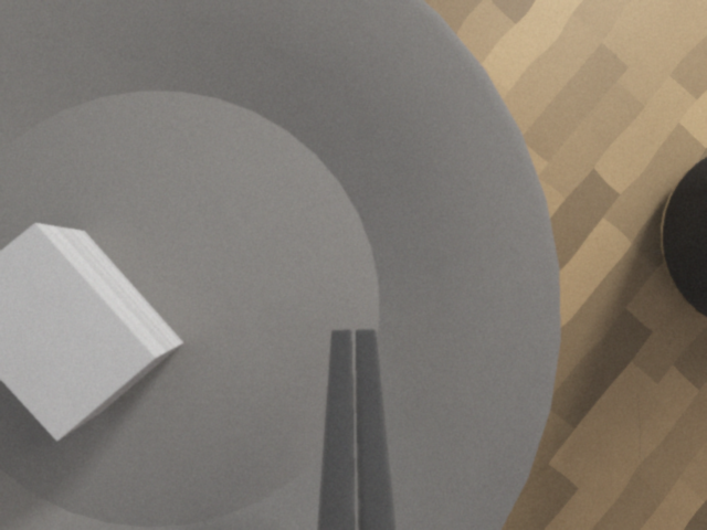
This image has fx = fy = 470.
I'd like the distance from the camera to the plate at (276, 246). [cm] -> 12.6 cm
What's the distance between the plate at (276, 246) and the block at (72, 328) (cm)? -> 5.1 cm
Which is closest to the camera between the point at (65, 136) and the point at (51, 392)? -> the point at (51, 392)
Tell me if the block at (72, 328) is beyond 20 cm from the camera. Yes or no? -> no
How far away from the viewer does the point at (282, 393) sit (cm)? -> 12.5 cm
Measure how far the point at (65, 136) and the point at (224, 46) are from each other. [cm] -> 4.8 cm
